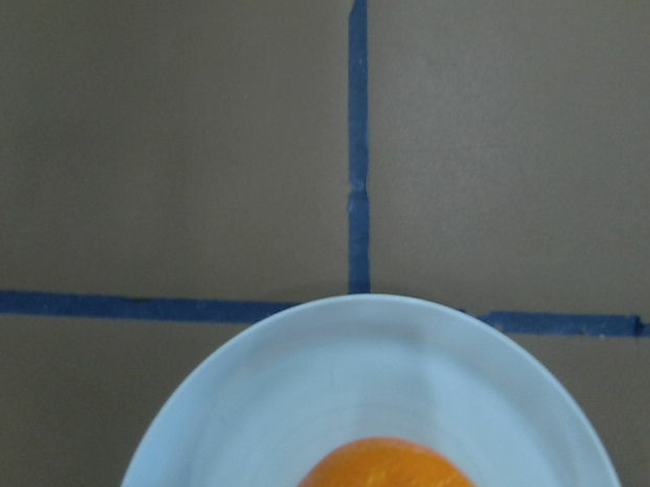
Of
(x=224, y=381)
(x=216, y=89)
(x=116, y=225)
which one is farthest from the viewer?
(x=216, y=89)

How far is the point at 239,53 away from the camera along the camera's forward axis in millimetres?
246

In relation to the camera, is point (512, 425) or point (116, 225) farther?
point (116, 225)

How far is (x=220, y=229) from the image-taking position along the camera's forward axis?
0.219m

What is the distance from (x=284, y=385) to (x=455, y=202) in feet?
0.378

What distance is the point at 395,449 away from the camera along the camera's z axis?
199mm

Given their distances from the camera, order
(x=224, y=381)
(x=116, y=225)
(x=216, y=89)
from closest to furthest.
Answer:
(x=224, y=381) < (x=116, y=225) < (x=216, y=89)

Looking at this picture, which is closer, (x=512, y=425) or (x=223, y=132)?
(x=512, y=425)

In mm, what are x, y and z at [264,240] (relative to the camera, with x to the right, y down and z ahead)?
(-27, -1, 219)

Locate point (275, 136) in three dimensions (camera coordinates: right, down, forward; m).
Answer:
(-0.024, -0.052, 0.234)

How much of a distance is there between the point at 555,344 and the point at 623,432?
4.5 cm

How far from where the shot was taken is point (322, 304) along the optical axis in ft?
0.645

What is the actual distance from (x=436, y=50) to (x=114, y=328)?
0.209m

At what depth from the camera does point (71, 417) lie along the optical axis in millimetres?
196

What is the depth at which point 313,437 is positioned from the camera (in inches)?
7.82

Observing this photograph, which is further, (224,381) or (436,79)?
(436,79)

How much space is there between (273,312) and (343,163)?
0.259ft

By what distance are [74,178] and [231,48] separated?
10.1cm

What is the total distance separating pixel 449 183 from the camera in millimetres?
231

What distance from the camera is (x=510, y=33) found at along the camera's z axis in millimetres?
257

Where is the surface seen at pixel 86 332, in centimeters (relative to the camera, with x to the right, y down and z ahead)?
(-10.2, 3.8, 20.5)

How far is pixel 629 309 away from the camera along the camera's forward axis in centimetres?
21.7

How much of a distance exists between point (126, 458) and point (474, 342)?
149mm
